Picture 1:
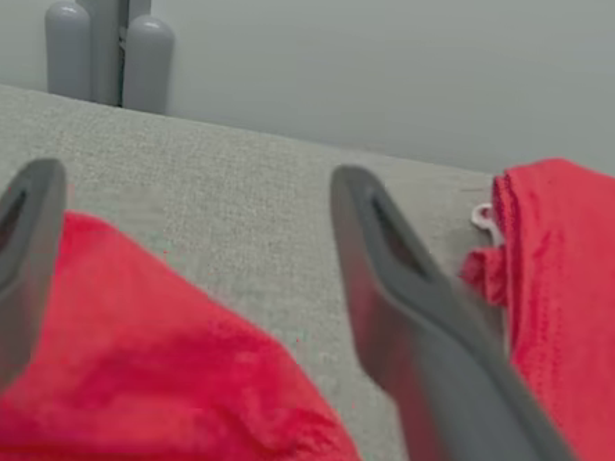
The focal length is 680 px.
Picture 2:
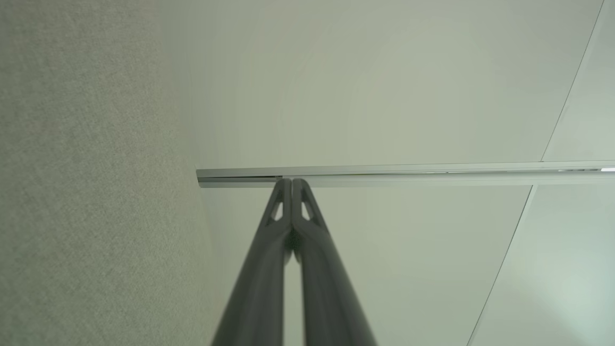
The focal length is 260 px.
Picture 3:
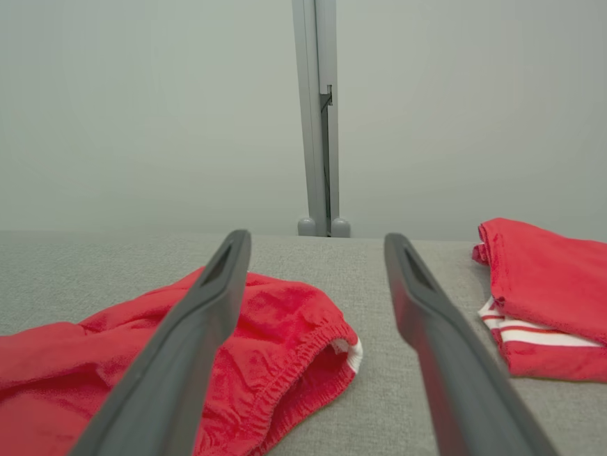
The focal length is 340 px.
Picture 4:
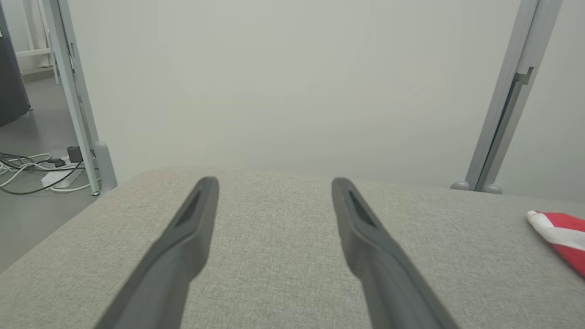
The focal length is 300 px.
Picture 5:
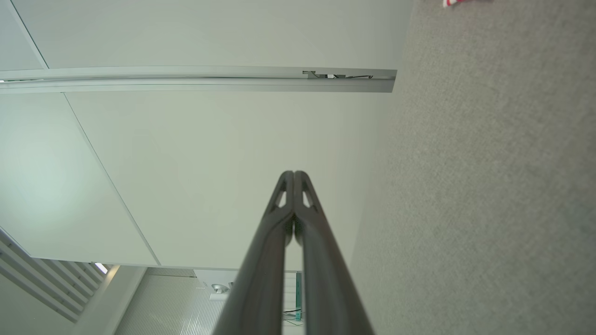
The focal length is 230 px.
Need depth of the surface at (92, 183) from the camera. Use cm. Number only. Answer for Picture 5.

89.9

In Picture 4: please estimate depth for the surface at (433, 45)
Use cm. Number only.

59.8

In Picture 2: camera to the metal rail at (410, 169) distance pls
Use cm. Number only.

74.8

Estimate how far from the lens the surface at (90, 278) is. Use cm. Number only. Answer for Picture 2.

18.4

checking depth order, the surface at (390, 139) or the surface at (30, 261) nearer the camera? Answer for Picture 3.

surface at (30, 261)

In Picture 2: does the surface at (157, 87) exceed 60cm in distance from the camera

No.

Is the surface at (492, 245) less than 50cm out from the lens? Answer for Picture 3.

Yes.

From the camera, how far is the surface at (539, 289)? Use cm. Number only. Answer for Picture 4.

24.9

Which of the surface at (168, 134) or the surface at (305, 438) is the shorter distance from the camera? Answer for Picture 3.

surface at (305, 438)

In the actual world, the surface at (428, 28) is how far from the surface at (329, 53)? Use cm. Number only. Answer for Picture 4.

19.5

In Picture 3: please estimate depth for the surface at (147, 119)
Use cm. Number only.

67.7

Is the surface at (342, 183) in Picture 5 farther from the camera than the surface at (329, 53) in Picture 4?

Yes.

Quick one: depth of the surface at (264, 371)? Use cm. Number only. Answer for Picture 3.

20.0

